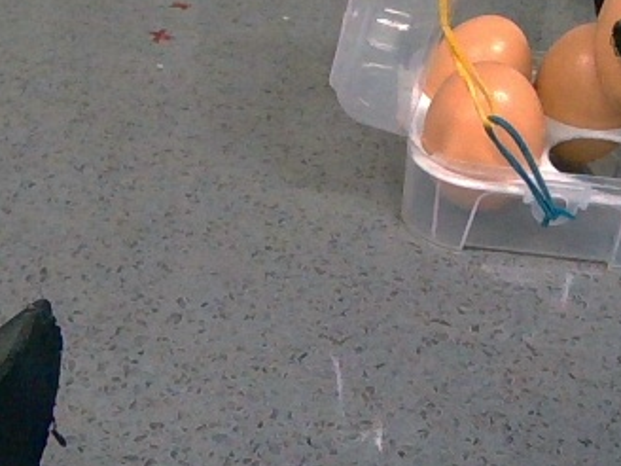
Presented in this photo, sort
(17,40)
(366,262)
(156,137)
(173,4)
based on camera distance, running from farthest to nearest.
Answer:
(173,4) → (17,40) → (156,137) → (366,262)

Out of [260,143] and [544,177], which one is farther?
[260,143]

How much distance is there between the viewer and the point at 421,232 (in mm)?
282

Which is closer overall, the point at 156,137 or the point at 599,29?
the point at 599,29

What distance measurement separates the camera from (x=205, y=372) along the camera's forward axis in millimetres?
225

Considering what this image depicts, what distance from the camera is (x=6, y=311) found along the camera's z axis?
9.45 inches

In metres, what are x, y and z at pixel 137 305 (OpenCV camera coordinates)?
(-0.056, 0.023, 0.246)

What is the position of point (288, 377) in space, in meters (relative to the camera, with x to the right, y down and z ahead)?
(-0.006, 0.042, 0.226)

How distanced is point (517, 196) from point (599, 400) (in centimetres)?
6.9

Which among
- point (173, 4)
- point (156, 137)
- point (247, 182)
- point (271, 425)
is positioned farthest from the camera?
point (173, 4)

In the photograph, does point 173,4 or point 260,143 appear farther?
point 173,4

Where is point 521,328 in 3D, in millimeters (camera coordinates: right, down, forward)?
(68, 31, 248)

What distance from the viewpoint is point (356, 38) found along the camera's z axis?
0.849ft

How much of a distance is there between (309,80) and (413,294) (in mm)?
164

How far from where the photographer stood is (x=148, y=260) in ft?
0.87

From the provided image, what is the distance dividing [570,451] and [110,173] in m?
0.20

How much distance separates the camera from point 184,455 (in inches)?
7.99

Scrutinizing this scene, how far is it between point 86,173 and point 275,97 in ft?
0.34

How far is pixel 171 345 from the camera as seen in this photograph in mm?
233

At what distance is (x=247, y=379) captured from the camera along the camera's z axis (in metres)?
0.22

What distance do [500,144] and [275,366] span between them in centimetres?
10.1

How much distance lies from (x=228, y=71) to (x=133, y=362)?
20.1 centimetres

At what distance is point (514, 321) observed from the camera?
0.25 metres
